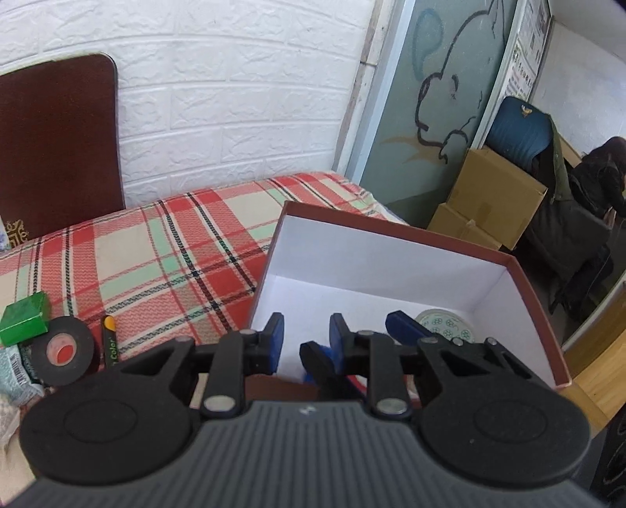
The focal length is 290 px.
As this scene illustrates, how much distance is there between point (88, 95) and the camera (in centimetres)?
25.1

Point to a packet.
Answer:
(16, 371)

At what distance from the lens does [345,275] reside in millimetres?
337

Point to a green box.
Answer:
(25,319)

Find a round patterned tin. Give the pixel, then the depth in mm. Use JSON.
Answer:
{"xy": [445, 326], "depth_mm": 285}

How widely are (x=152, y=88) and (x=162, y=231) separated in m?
0.209

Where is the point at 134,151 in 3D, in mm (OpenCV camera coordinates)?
(-256, -152, 365)

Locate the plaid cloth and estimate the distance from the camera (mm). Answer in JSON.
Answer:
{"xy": [157, 250], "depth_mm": 324}

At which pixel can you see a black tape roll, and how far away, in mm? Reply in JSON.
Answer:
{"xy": [62, 349], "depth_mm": 192}

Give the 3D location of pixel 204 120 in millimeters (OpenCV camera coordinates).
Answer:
(-162, -211, 416)

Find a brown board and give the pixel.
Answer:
[58, 145]

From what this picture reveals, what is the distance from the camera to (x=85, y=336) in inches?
8.29

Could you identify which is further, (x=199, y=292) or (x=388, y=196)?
(x=388, y=196)

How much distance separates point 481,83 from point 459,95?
22.8 centimetres

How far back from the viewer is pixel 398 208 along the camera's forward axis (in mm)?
1028

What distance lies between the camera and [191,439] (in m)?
0.049

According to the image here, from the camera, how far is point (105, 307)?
0.827 ft

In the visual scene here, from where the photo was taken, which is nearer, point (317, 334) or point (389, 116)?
point (317, 334)

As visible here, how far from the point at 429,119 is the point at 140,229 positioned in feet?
2.866

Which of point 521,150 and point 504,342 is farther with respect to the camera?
point 521,150

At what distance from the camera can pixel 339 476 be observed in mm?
41

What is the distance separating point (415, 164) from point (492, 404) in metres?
0.999

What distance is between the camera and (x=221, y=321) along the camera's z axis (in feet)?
0.927
